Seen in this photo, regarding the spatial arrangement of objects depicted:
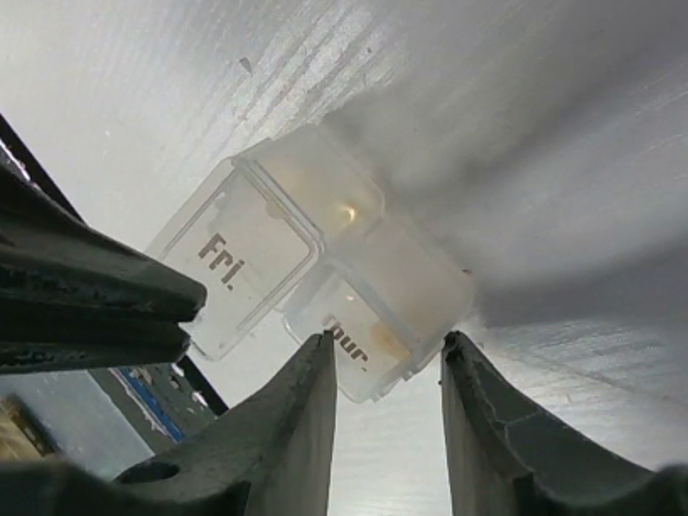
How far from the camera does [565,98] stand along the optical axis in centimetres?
10.4

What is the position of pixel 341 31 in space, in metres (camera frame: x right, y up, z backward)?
(0.000, 0.044, -0.128)

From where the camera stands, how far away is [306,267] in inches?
5.29

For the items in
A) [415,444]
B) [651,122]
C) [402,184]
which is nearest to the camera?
[651,122]

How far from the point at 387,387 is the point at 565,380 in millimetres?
38

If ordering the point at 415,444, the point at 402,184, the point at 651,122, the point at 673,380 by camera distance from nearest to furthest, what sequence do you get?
1. the point at 651,122
2. the point at 673,380
3. the point at 402,184
4. the point at 415,444

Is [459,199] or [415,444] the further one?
[415,444]

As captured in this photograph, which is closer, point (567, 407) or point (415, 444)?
point (567, 407)

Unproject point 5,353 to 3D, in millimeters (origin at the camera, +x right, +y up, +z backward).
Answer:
(-53, -15, -108)

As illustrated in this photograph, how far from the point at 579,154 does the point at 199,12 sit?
0.311ft

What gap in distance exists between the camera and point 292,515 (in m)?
0.079

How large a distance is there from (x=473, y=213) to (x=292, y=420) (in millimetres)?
59

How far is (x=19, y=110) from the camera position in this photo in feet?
0.853

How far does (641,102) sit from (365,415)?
0.137 meters

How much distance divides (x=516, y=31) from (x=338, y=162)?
0.051 m

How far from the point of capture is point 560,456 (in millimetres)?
77

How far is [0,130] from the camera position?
0.284 m

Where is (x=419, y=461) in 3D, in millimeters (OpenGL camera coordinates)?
(23, -62, -198)

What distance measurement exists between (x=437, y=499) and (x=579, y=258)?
11.5 centimetres

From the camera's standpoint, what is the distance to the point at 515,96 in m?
0.110

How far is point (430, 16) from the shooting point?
4.45 inches

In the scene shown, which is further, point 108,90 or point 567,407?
point 108,90

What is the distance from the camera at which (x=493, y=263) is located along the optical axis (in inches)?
5.27
